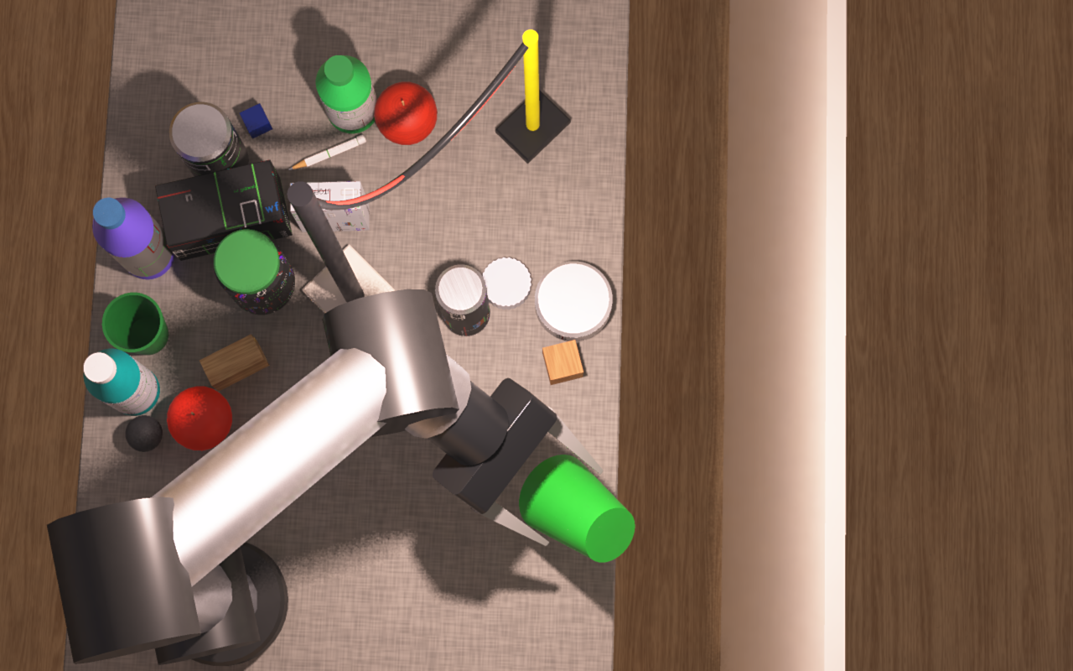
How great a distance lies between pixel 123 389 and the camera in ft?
6.04

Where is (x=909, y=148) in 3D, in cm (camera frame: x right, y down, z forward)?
(61.9, -31.0, 295.6)

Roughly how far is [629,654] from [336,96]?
1.23 m

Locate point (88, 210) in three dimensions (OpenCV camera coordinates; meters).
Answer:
(-0.740, -0.205, 2.946)

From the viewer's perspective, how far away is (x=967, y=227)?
293.1cm

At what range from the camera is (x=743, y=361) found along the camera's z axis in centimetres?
259.4

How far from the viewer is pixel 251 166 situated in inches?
76.01

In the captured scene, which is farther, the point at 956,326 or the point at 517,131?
the point at 956,326

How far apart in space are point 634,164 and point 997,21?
0.66 meters

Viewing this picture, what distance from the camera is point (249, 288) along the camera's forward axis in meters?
1.86

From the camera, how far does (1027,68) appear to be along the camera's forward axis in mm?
2979

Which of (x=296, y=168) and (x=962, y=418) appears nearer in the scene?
(x=296, y=168)

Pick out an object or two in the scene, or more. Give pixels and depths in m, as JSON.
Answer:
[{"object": "can", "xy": [573, 301], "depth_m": 1.942}]

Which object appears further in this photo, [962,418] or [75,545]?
[962,418]

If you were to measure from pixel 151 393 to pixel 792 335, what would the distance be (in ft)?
2.39

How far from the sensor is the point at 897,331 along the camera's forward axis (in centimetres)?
290.1

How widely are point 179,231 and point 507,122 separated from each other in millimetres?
382

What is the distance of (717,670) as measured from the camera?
110.46 inches
